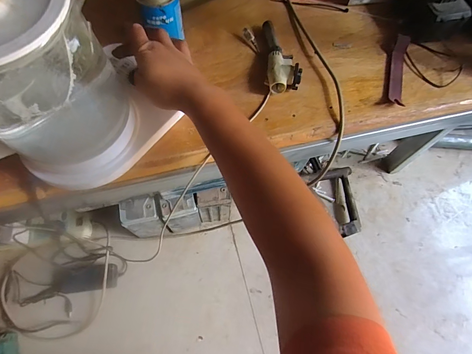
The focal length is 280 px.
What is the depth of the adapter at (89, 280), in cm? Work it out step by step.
Edges: (52, 283), (117, 273)
Actual size: about 16.0 cm
Apparent size = sqrt((117 - 52)^2 + (283 - 273)^2) = 66 px
Depth = focal length * actual size / apparent size = 280 * 16.0 / 66 = 67.9 cm
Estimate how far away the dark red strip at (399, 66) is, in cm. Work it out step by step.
Edges: (401, 34), (395, 103)
Actual size: about 11.5 cm
Apparent size = sqrt((401 - 395)^2 + (103 - 34)^2) = 69 px
Depth = focal length * actual size / apparent size = 280 * 11.5 / 69 = 46.7 cm
